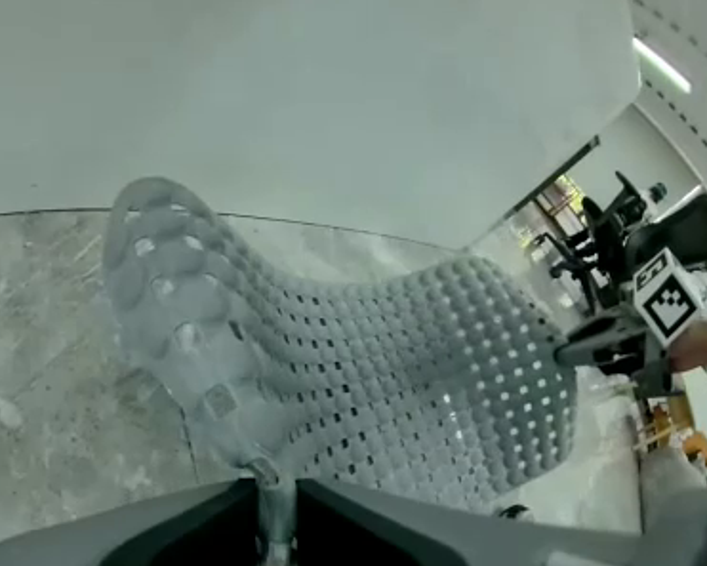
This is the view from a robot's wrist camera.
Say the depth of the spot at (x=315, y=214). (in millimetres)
448 millimetres
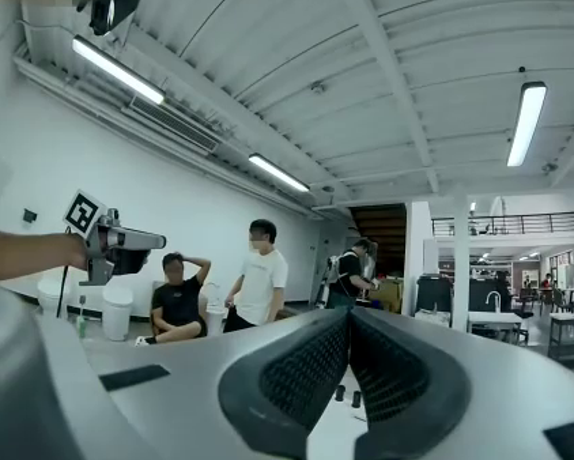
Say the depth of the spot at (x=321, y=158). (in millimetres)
2885 millimetres
